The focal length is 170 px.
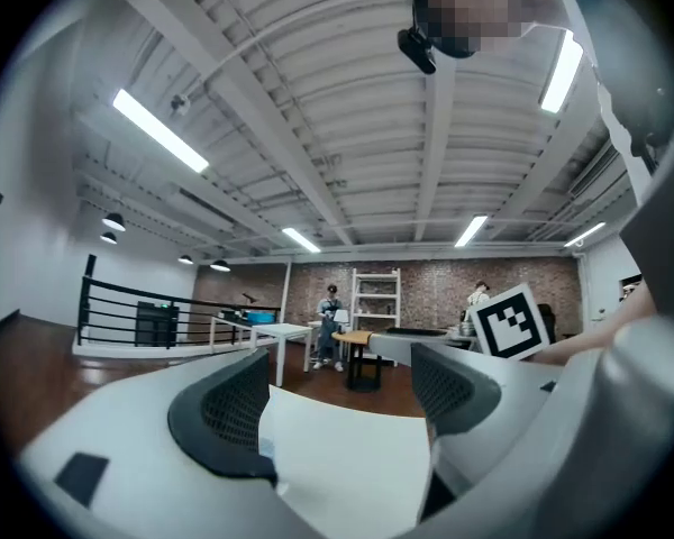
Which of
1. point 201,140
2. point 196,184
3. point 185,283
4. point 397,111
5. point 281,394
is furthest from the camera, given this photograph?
point 185,283

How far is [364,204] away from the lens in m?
3.03

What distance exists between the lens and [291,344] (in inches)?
177.36

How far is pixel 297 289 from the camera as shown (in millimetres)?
4973

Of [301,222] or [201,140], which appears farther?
[301,222]

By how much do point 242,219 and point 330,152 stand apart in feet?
7.78

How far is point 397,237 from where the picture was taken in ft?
13.76

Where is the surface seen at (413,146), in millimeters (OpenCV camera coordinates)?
(931, -1493, 1663)

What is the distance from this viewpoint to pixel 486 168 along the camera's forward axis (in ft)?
5.57

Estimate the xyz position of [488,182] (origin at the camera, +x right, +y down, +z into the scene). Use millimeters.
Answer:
(2360, -1346, 1917)

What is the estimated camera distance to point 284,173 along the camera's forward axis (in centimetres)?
230.8

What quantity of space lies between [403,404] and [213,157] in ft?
13.72

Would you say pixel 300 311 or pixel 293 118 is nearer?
pixel 293 118

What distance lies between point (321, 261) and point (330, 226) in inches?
70.77

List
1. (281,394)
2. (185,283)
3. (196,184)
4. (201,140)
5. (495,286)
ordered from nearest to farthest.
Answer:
(281,394) → (201,140) → (196,184) → (495,286) → (185,283)

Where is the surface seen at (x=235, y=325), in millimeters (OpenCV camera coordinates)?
(-1678, 930, 2522)

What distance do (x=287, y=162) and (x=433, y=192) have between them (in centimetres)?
194.7

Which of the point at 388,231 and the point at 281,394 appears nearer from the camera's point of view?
the point at 281,394

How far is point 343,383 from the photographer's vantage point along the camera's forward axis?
231.4 centimetres

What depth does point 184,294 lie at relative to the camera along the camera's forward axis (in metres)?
5.28

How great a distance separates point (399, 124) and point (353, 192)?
1.37 meters

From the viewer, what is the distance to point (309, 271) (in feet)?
16.33

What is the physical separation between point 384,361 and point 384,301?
140.5 centimetres
